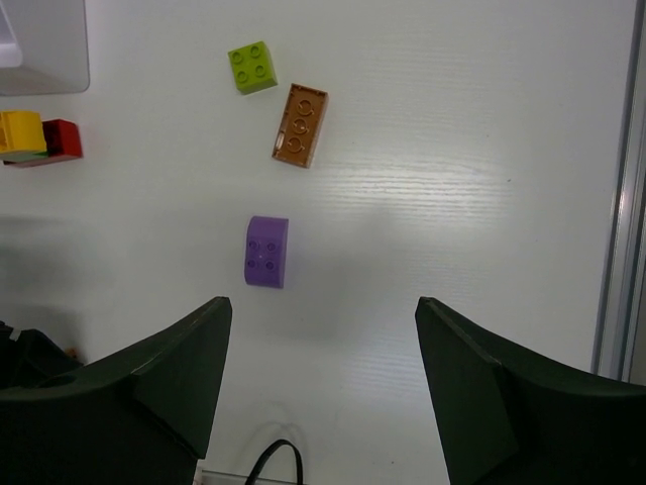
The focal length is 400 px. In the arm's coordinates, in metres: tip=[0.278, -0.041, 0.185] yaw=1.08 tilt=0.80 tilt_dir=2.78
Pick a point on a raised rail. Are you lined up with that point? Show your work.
Raised rail: at (622, 181)
Spot straight below the gripper: (356, 258)
Gap right in the image ≈ 0.214 m
Gap up in the image ≈ 0.064 m
Image right, in the arm's axes = (cos(yaw), sin(yaw)) = (cos(1.08), sin(1.08)) = (0.471, 0.882)
Image up, in the arm's axes = (-sin(yaw), cos(yaw)) = (-0.882, 0.471)
Move = gap right · image right + gap up · image up = 0.214 · (0.471, 0.882) + 0.064 · (-0.882, 0.471) = (0.044, 0.219) m
Goal = tip + move = (0.278, -0.041) + (0.044, 0.219) = (0.322, 0.178) m
Length of the move = √(0.044² + 0.219²) = 0.223 m
Lined up (within 0.02 m)? 0.223 ≥ 0.02, so no
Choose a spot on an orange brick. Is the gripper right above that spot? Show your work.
Orange brick: at (299, 124)
Spot straight below the gripper: (356, 258)
Gap right in the image ≈ -0.047 m
Gap up in the image ≈ 0.114 m
Image right, in the arm's axes = (cos(yaw), sin(yaw)) = (cos(1.08), sin(1.08)) = (0.471, 0.882)
Image up, in the arm's axes = (-sin(yaw), cos(yaw)) = (-0.882, 0.471)
Move = gap right · image right + gap up · image up = -0.047 · (0.471, 0.882) + 0.114 · (-0.882, 0.471) = (-0.123, 0.012) m
Goal = tip + move = (0.278, -0.041) + (-0.123, 0.012) = (0.155, -0.029) m
Length of the move = √((-0.123)² + 0.012²) = 0.124 m
Lined up (within 0.02 m)? 0.124 ≥ 0.02, so no
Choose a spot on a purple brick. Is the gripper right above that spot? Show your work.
Purple brick: at (267, 251)
Spot straight below the gripper: (356, 258)
Gap right in the image ≈ -0.074 m
Gap up in the image ≈ 0.008 m
Image right, in the arm's axes = (cos(yaw), sin(yaw)) = (cos(1.08), sin(1.08)) = (0.471, 0.882)
Image up, in the arm's axes = (-sin(yaw), cos(yaw)) = (-0.882, 0.471)
Move = gap right · image right + gap up · image up = -0.074 · (0.471, 0.882) + 0.008 · (-0.882, 0.471) = (-0.042, -0.061) m
Goal = tip + move = (0.278, -0.041) + (-0.042, -0.061) = (0.236, -0.102) m
Length of the move = √((-0.042)² + (-0.061)²) = 0.074 m
Lined up (within 0.02 m)? 0.074 ≥ 0.02, so no
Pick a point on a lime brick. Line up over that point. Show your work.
Lime brick: at (252, 67)
Spot straight below the gripper: (356, 258)
Gap right in the image ≈ -0.084 m
Gap up in the image ≈ 0.159 m
Image right, in the arm's axes = (cos(yaw), sin(yaw)) = (cos(1.08), sin(1.08)) = (0.471, 0.882)
Image up, in the arm's axes = (-sin(yaw), cos(yaw)) = (-0.882, 0.471)
Move = gap right · image right + gap up · image up = -0.084 · (0.471, 0.882) + 0.159 · (-0.882, 0.471) = (-0.180, 0.001) m
Goal = tip + move = (0.278, -0.041) + (-0.180, 0.001) = (0.098, -0.040) m
Length of the move = √((-0.180)² + 0.001²) = 0.180 m
Lined up already (within 0.02 m)? 0.180 ≥ 0.02, so no
